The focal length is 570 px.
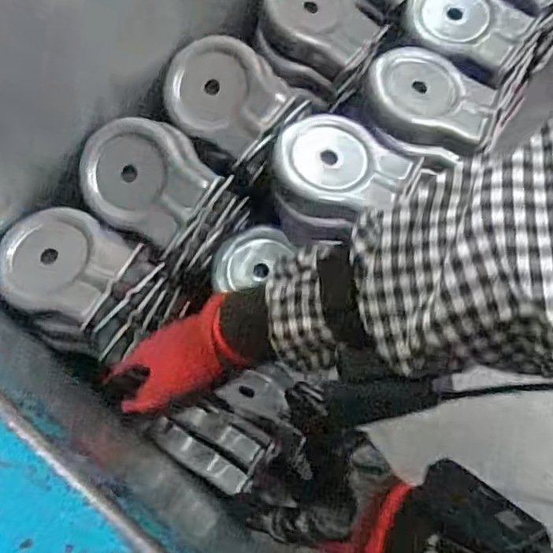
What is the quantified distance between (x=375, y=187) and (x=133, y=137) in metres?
0.218

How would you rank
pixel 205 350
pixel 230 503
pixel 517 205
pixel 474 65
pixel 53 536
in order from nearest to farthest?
1. pixel 53 536
2. pixel 517 205
3. pixel 205 350
4. pixel 230 503
5. pixel 474 65

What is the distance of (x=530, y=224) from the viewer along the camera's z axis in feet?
0.795

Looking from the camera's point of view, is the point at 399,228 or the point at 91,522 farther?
the point at 399,228

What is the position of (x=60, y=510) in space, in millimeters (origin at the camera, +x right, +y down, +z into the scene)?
(-66, 71, 175)

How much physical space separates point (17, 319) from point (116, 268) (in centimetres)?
9.6

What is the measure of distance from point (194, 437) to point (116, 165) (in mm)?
249

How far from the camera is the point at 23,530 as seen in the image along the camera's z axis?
0.174 m

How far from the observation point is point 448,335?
264 mm

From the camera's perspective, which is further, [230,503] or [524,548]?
[230,503]

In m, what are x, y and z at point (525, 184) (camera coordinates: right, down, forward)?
(0.109, -0.040, 0.251)

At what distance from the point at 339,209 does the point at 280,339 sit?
0.192 m

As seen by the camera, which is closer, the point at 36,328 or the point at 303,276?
the point at 303,276

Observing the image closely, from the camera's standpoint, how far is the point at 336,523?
0.409 m

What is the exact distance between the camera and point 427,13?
1.874ft

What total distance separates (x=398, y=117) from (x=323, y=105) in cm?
10.7

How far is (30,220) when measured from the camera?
0.499 metres

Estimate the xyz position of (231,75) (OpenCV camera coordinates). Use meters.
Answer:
(-0.041, -0.187, 0.533)

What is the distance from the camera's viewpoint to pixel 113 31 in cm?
57.2

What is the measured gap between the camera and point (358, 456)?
16.82 inches

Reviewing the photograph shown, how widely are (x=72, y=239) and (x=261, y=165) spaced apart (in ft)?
0.599

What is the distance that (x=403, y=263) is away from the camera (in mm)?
286

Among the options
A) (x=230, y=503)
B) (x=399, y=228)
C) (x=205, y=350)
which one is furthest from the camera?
(x=230, y=503)
